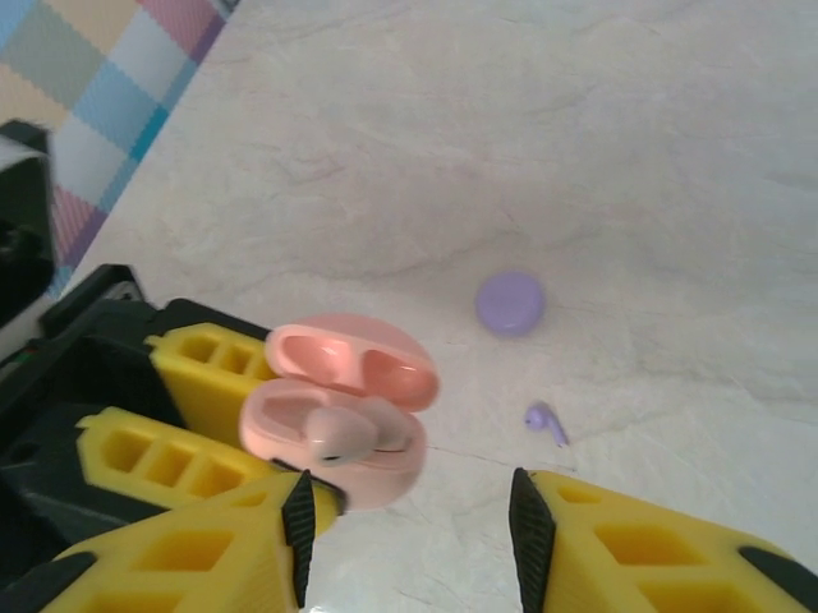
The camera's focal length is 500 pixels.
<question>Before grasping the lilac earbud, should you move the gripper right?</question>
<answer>yes</answer>
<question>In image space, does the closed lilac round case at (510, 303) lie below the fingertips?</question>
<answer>no</answer>
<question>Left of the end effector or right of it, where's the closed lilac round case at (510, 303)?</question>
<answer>right</answer>
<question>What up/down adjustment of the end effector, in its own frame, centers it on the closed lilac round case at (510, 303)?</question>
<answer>down by 8.6 centimetres</answer>
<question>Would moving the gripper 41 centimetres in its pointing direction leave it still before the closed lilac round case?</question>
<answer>no</answer>
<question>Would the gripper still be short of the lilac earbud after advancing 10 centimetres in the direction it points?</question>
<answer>yes</answer>
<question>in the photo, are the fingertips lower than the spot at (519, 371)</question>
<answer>yes</answer>
